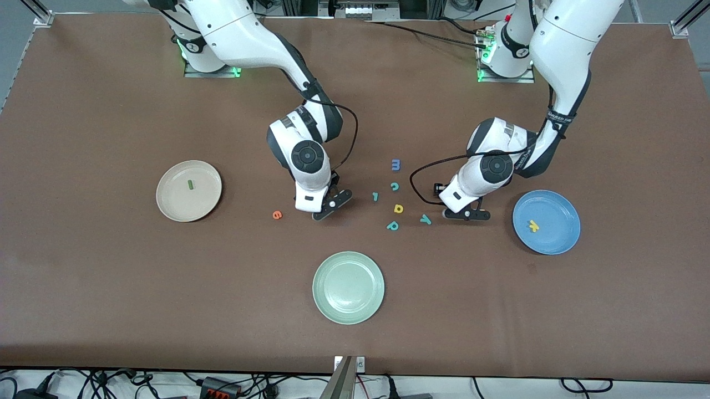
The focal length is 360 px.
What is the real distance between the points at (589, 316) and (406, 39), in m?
1.056
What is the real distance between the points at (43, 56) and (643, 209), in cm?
207.6
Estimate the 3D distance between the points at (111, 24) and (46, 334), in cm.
107.2
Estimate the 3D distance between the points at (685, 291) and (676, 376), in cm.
23.5
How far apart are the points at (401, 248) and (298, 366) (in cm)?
42.7
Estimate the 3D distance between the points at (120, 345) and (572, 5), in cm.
129.2
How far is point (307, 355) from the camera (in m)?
0.973
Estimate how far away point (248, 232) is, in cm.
108.6
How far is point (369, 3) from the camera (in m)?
2.228
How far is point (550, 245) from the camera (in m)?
1.067
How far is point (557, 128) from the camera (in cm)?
75.6
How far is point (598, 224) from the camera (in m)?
1.092
